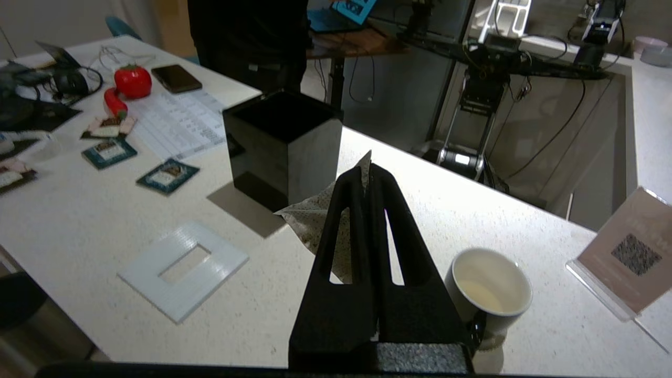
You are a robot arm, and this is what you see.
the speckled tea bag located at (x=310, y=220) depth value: 0.132 m
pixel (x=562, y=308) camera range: 0.461 m
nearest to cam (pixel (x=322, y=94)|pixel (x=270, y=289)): Pixel (x=270, y=289)
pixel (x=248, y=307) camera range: 0.442 m
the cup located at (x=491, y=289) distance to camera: 0.404 m
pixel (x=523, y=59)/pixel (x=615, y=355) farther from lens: Pixel (x=523, y=59)
